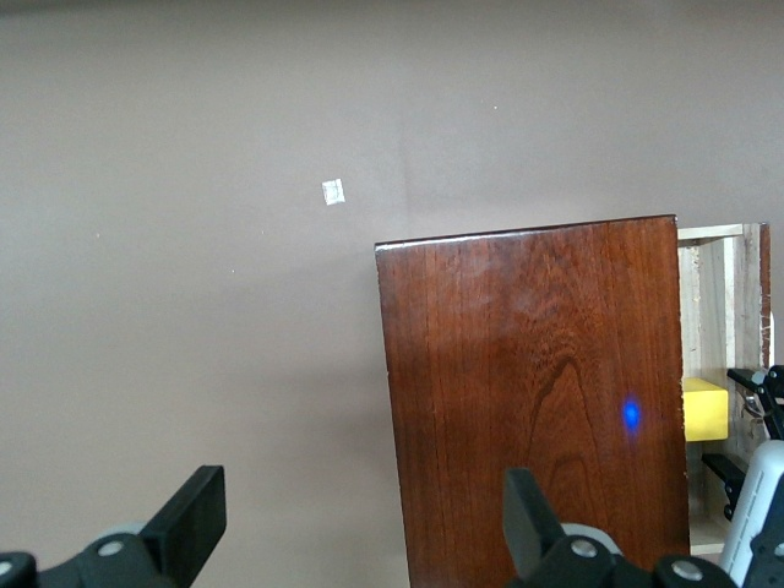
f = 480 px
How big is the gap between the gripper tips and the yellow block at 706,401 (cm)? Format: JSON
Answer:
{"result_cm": 42.5}
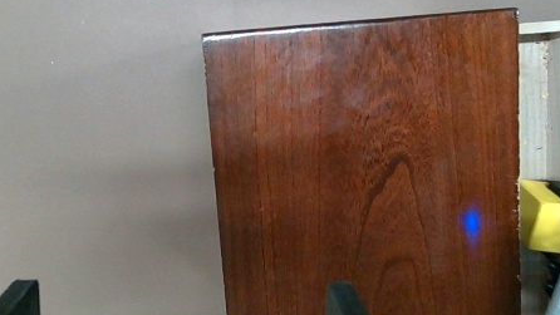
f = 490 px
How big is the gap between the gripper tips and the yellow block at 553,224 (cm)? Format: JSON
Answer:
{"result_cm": 42.3}
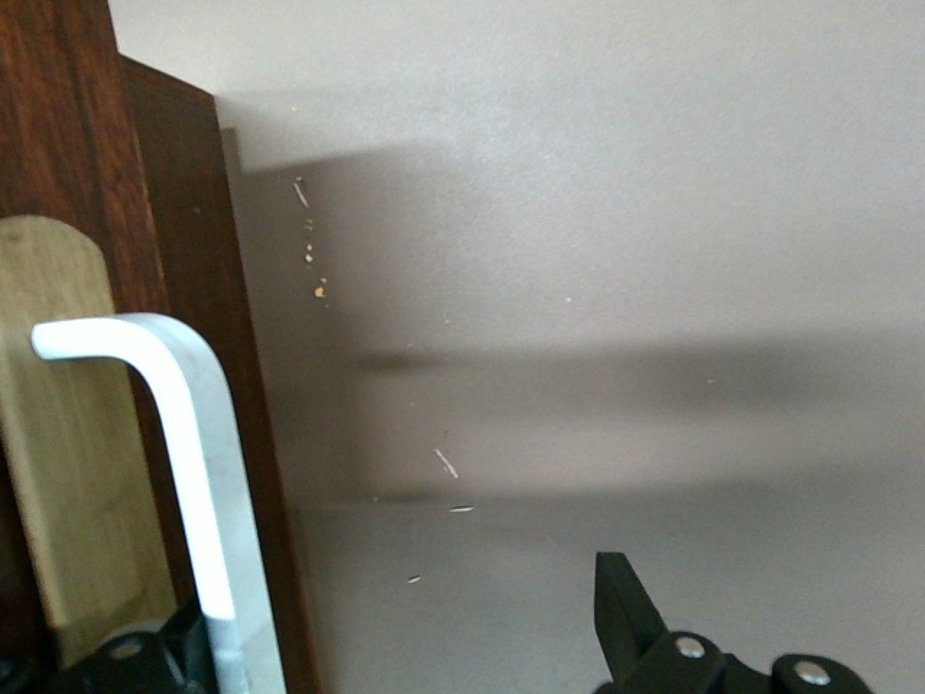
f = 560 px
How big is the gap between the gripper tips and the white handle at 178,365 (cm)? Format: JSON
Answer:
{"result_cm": 9.4}
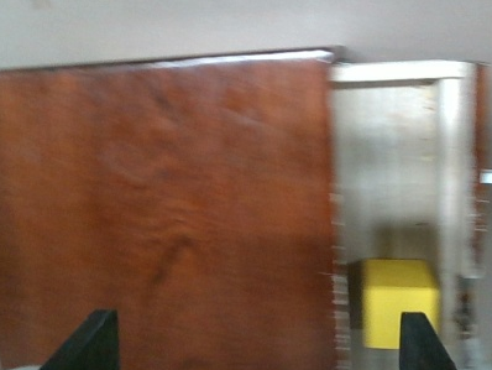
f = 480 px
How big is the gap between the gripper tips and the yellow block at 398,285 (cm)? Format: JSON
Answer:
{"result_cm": 20.1}
